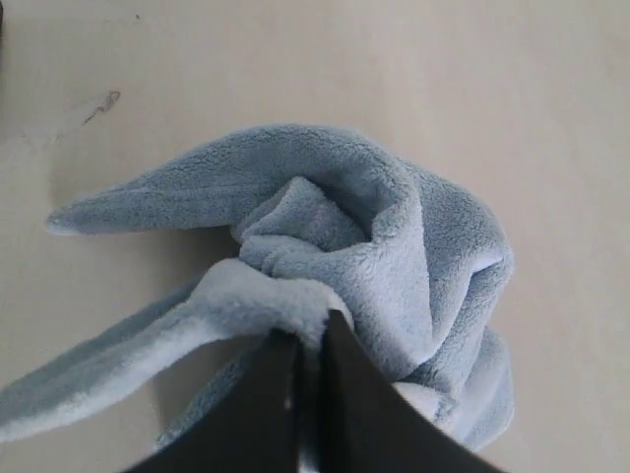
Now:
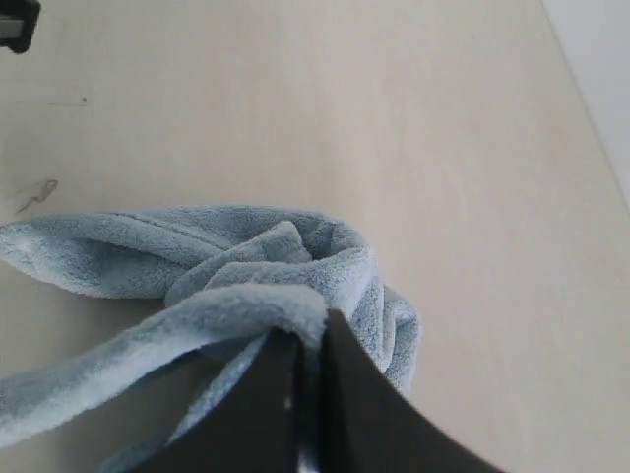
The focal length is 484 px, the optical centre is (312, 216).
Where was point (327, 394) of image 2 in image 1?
on the gripper
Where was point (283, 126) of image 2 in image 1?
[330, 40]
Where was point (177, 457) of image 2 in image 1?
on the gripper
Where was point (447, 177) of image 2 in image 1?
[499, 90]
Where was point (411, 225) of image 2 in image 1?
[465, 136]
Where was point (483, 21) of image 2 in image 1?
out of view
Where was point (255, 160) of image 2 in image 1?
[305, 73]
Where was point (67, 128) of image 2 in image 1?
[123, 43]
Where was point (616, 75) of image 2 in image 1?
out of view
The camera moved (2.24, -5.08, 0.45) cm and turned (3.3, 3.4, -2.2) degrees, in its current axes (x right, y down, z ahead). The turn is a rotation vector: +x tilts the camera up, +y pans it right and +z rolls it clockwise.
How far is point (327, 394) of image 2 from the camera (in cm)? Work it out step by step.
Match in image 1: it moves with the camera, so can't triangulate
Depth by eye ≈ 9.1 cm
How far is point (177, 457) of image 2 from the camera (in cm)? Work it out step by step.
Match in image 1: it moves with the camera, so can't triangulate
Depth by eye ≈ 6.1 cm
